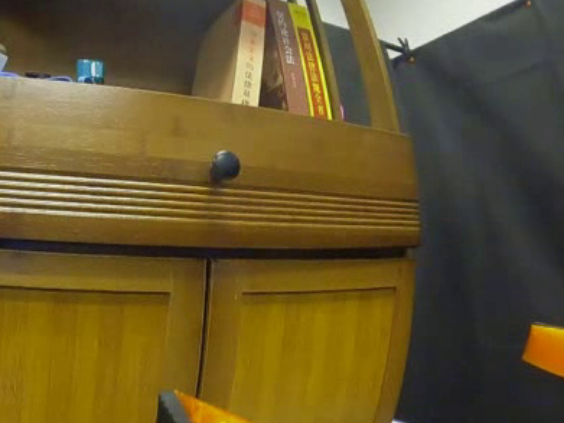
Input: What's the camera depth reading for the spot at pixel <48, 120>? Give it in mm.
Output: around 323 mm
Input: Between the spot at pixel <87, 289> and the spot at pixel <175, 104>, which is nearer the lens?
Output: the spot at pixel <87, 289>
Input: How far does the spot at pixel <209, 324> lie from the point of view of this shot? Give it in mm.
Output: around 394 mm
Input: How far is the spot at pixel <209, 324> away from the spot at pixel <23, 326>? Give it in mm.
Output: around 160 mm
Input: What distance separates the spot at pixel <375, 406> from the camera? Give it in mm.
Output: around 511 mm
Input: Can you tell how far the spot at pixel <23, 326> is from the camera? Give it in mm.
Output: around 300 mm
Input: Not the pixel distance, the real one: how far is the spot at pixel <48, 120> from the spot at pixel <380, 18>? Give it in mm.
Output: around 1888 mm
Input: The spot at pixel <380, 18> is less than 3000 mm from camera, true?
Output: yes
